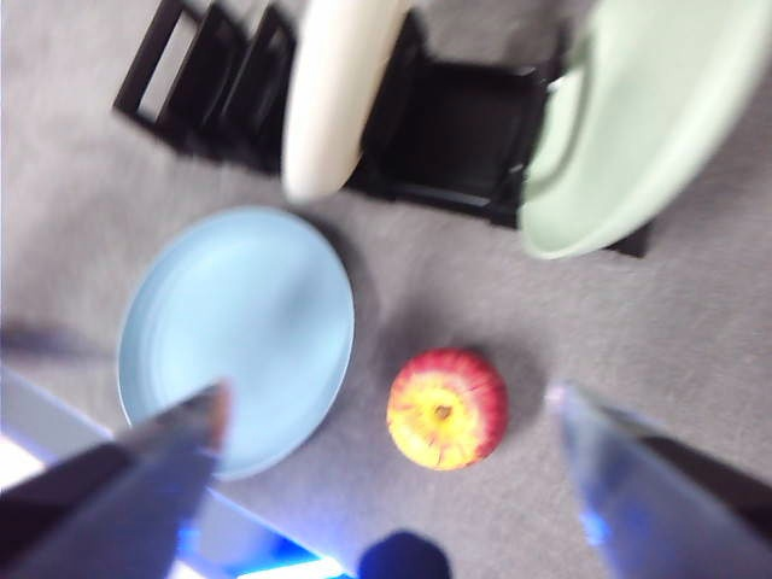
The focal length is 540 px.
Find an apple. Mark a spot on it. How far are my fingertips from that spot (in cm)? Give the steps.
Where the fingertips would meet: pixel (395, 392), depth ≈ 13.4 cm
Apple: pixel (449, 409), depth ≈ 30.3 cm
Forward = object depth - fingertip depth = 30.3 - 13.4 = 16.9 cm
Right of the fingertips ≈ 3.0 cm
Down from the fingertips ≈ 4.2 cm
Straight-line distance = √(forward² + right² + down²) = √(16.9² + 3.0² + 4.2²) = 17.7 cm
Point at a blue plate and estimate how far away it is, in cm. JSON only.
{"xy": [245, 302], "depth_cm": 42.7}
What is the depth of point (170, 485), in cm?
8.0
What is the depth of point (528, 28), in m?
0.42
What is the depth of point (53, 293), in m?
0.51
